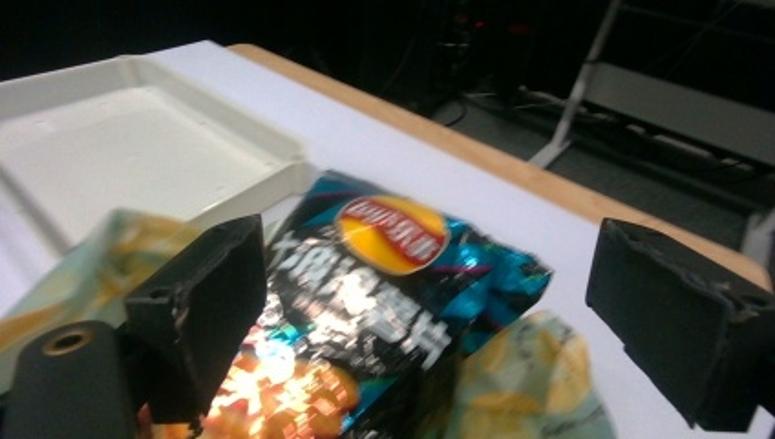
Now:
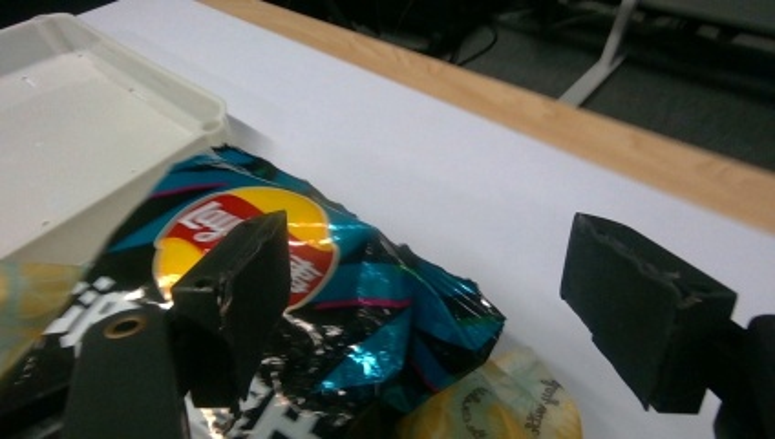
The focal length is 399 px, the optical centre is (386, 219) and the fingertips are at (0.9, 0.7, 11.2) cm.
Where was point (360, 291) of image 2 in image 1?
[460, 260]
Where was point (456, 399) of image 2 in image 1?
[512, 333]
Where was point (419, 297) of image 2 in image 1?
[497, 264]
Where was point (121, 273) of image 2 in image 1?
[319, 236]
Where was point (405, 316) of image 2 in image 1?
[488, 276]
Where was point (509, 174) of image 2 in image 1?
[513, 213]
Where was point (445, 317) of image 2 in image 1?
[512, 276]
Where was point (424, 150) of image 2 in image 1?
[450, 192]
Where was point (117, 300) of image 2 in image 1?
[322, 251]
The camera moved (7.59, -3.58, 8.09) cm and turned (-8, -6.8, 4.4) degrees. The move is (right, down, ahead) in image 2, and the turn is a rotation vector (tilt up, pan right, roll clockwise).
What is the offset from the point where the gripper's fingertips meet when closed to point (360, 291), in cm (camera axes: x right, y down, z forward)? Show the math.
Same point in image 1: (460, 260)
Lens distortion: small
With the camera's turn undone = (460, 260) rotated by (8, 6.8, -4.4) degrees = (511, 197)
Parallax in x = 511 - 360 = 151 px
Pixels from centre = 511 - 386 = 125 px
Depth = (focal length * move right - pixels from centre * move ahead) / parallax = (399 * 7.59 - 125 * 8.09) / 151 = (3028.41 - 1011.25) / 151 = 2017.16 / 151 = 13.4 cm
Right of the camera = (x - centre x) * depth / focal length = (360 - 386) * 13.4 / 399 = -0.9 cm
Down from the camera = (y - centre y) * depth / focal length = (291 - 219) * 13.4 / 399 = 2.4 cm
Offset = (right, down, depth) - fingertips = (-0.9, 2.4, 13.4) - (0.9, 0.7, 11.2) = (-1.8, 1.7, 2.2) cm
Between the fingers? no
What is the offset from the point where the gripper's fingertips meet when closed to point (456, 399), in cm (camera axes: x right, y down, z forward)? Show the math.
Same point in image 1: (512, 333)
Lens distortion: small
With the camera's turn undone = (512, 333) rotated by (8, 6.8, -4.4) degrees = (568, 267)
Parallax in y = 267 - 399 = -132 px
Pixels from centre = 267 - 219 = 48 px
Depth = (focal length * move down - pixels from centre * move ahead) / parallax = (399 * (-3.58) - 48 * 8.09) / (-132) = (-1428.42 - 388.32) / (-132) = -1816.74 / (-132) = 13.8 cm
Right of the camera = (x - centre x) * depth / focal length = (456 - 386) * 13.8 / 399 = 2.4 cm
Down from the camera = (y - centre y) * depth / focal length = (399 - 219) * 13.8 / 399 = 6.2 cm
Offset = (right, down, depth) - fingertips = (2.4, 6.2, 13.8) - (0.9, 0.7, 11.2) = (1.5, 5.5, 2.6) cm
Between the fingers? no
